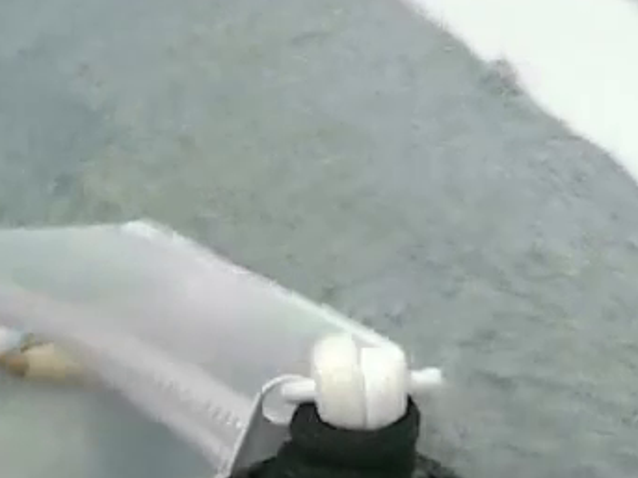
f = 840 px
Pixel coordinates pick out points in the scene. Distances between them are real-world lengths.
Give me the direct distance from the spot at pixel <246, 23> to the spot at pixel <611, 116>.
My estimate is 24.4 centimetres.
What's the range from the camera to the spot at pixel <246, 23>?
It's about 55.4 centimetres away.
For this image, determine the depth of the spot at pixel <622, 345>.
Roughly 35.6 centimetres from the viewpoint.
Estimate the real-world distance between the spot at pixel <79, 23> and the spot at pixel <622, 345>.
About 33.8 centimetres apart.
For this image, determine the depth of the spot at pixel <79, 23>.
Its depth is about 48.9 centimetres.
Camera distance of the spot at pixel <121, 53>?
Maybe 48.1 centimetres.
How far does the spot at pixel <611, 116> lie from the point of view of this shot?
Estimated at 54.7 centimetres.
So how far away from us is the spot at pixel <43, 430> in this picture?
I'd say 24.7 centimetres.
